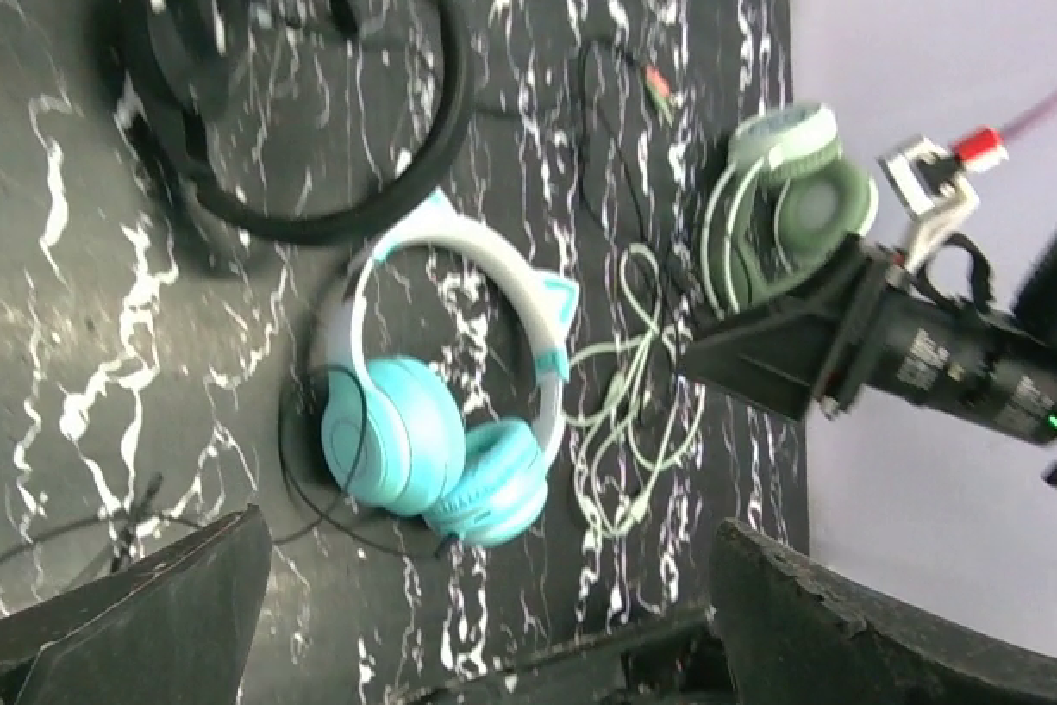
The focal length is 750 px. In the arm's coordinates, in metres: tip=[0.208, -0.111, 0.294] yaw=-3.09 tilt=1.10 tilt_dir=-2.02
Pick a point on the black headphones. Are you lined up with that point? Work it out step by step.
Black headphones: pixel (185, 35)
Spot straight below the gripper: (81, 463)
Error right in the picture ≈ 0.033 m
Error up in the picture ≈ 0.208 m
Picture right, in the arm's axes = (cos(yaw), sin(yaw)) = (cos(-3.09), sin(-3.09)) = (-0.999, -0.052)
Picture up, in the arm's axes = (-sin(yaw), cos(yaw)) = (0.052, -0.999)
Move = error right × picture right + error up × picture up = 0.033 × (-0.999, -0.052) + 0.208 × (0.052, -0.999) = (-0.022, -0.210) m
Goal = tip + move = (0.208, -0.111) + (-0.022, -0.210) = (0.186, -0.321) m
Length of the move = √((-0.022)² + (-0.210)²) = 0.211 m
Lined up (within 0.02 m)? 0.211 ≥ 0.02, so no
